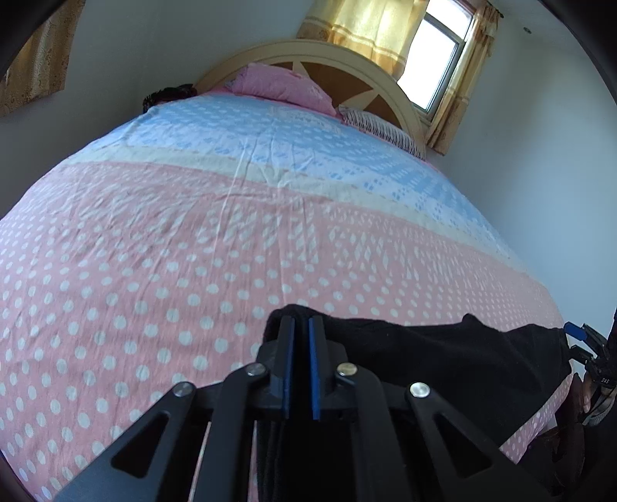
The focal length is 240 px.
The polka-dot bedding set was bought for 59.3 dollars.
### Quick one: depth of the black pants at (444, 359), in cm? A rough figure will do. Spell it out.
Seventeen centimetres

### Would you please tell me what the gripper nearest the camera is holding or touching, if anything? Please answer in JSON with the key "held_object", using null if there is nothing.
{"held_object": "black cloth garment"}

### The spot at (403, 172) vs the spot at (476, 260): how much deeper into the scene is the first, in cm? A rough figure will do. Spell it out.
Thirty-three centimetres

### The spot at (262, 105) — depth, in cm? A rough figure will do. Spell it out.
Eighty-seven centimetres

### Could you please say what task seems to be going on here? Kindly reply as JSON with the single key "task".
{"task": "handling a black garment on a bed, perhaps to spread or fold it"}

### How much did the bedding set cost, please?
59.3 dollars

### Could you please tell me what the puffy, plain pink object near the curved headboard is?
It is a pillow.

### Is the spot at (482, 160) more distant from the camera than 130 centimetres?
Yes

